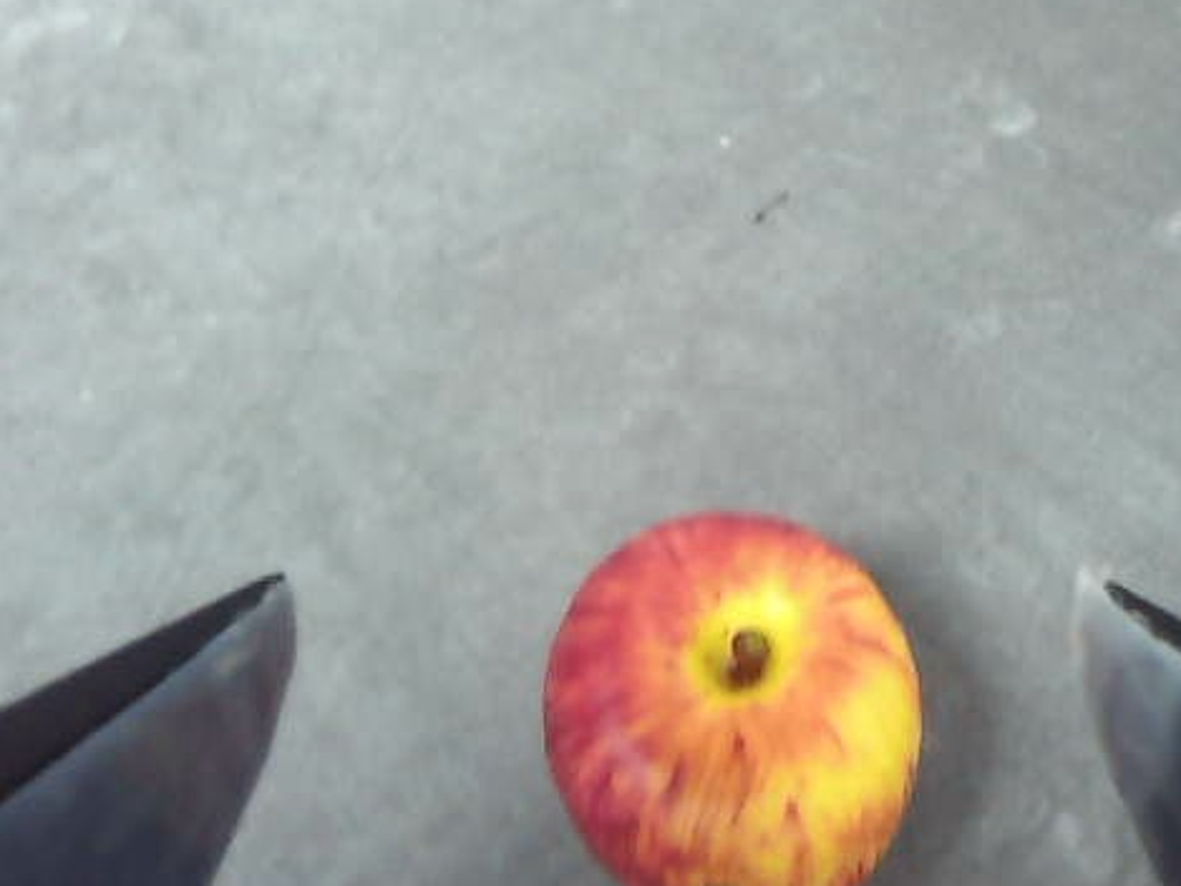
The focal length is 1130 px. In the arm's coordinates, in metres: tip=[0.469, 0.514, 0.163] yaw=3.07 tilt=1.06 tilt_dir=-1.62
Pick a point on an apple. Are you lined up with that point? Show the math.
Apple: at (734, 706)
Spot straight below the gripper: (709, 810)
Gap right in the image ~ 0.005 m
Gap up in the image ~ 0.015 m
Image right, in the arm's axes = (cos(yaw), sin(yaw)) = (cos(3.07), sin(3.07)) = (-0.997, 0.072)
Image up, in the arm's axes = (-sin(yaw), cos(yaw)) = (-0.072, -0.997)
Move = gap right * image right + gap up * image up = 0.005 * (-0.997, 0.072) + 0.015 * (-0.072, -0.997) = (-0.006, -0.015) m
Goal = tip + move = (0.469, 0.514) + (-0.006, -0.015) = (0.463, 0.499) m
Distance to move = sqrt((-0.006)**2 + (-0.015)**2) = 0.016 m
Lined up (within 0.02 m)? 0.016 < 0.02, so yes
